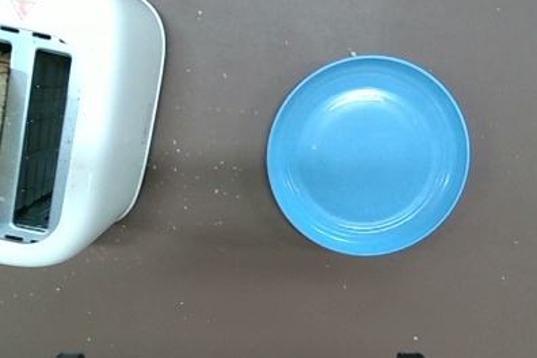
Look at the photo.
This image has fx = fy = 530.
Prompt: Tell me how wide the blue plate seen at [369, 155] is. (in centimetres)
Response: 19.9 cm

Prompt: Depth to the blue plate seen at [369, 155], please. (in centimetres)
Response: 53.1 cm

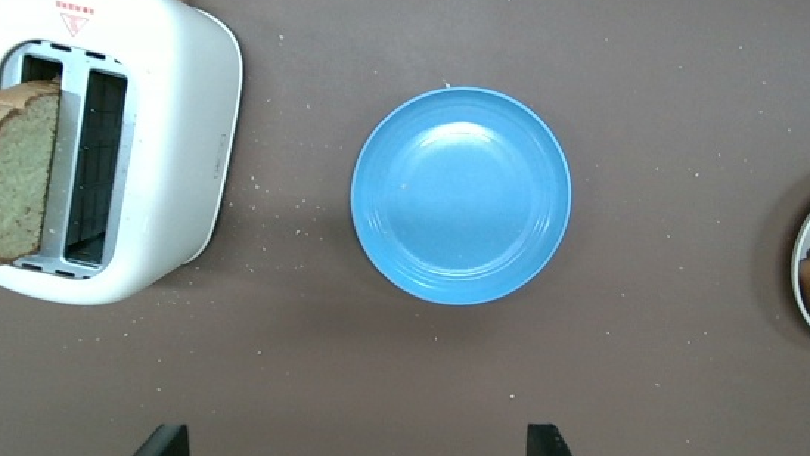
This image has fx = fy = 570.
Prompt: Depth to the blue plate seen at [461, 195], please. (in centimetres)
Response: 53.2 cm

